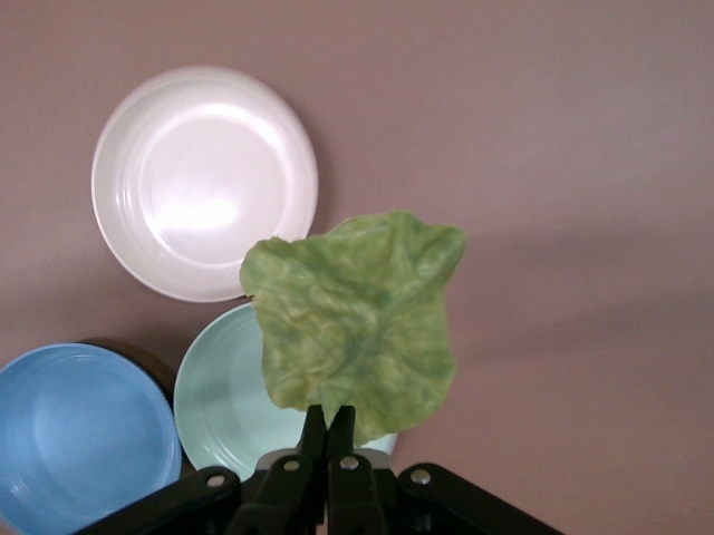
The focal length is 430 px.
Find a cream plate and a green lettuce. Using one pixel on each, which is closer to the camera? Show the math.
Cream plate: at (204, 169), depth ≈ 38.1 cm
Green lettuce: at (348, 300), depth ≈ 15.8 cm
Depths: 15.8 < 38.1
Closer to the camera: green lettuce
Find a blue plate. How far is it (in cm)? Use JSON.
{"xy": [90, 445], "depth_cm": 40.7}
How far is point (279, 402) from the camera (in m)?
0.161
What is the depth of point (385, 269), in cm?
15.9
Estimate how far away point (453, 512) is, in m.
0.095
